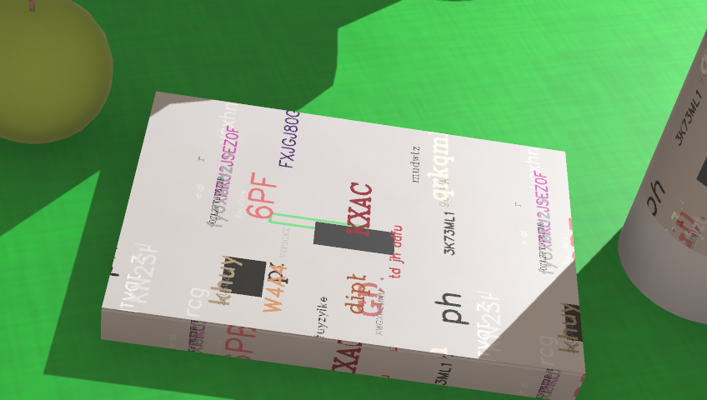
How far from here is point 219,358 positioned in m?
0.537

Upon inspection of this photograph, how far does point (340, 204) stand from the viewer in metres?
0.584

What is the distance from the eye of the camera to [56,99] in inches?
22.46

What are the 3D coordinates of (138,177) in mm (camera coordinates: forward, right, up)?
(577, -95, 10)

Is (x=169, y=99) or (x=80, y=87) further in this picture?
(x=169, y=99)

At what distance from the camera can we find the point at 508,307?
55.5 cm

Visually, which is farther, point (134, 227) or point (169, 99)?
point (169, 99)

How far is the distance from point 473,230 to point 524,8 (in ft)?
0.676

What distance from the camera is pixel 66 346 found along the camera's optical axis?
0.530 m

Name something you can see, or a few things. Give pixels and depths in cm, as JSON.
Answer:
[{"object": "book", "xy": [349, 249], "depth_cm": 56.5}]

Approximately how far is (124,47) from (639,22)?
0.295 m

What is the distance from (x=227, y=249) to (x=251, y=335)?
4.4cm

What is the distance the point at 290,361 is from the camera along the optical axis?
21.22 inches

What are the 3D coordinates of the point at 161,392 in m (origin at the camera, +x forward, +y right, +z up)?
(0.521, -0.077, -0.077)

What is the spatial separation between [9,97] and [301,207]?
13.5 centimetres

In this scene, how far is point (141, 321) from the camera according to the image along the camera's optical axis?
20.71 inches

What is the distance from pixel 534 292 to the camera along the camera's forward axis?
0.563m
